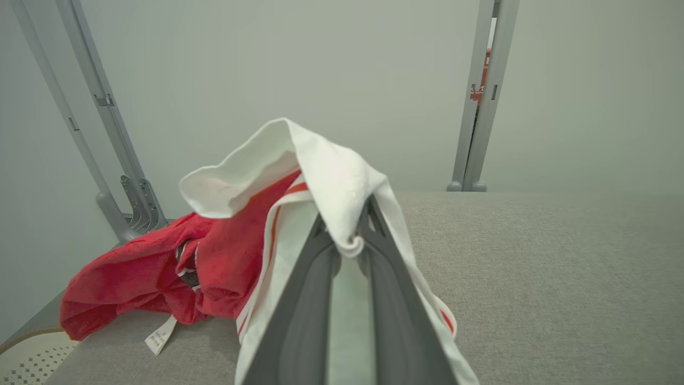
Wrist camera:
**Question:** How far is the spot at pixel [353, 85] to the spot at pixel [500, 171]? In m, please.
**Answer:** 0.455m

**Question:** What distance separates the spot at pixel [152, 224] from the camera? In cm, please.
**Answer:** 91.8cm

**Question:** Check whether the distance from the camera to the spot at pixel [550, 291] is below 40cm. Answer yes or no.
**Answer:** Yes

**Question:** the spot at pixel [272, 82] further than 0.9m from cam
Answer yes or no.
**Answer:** No

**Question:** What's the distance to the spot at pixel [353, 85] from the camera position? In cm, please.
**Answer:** 64.0cm

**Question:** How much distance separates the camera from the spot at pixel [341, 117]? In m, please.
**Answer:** 0.680m

